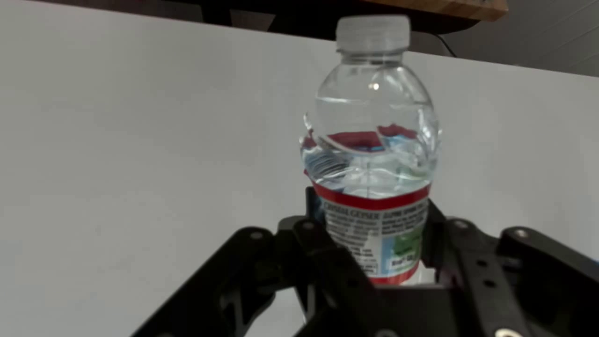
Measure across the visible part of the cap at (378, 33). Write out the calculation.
Actual size: about 2.7 cm
Edge pixels: (336, 34), (409, 33)
Apparent size = sqrt((409 - 336)^2 + (34 - 33)^2) = 73 px
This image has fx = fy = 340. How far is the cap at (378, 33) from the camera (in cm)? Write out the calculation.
Distance = focal length * actual size / apparent size = 340 * 2.7 / 73 = 12.6 cm
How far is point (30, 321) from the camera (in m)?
0.191
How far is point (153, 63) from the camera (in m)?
0.257
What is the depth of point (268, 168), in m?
0.273
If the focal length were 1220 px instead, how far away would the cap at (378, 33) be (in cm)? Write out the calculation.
Distance = focal length * actual size / apparent size = 1220 * 2.7 / 73 = 45.1 cm
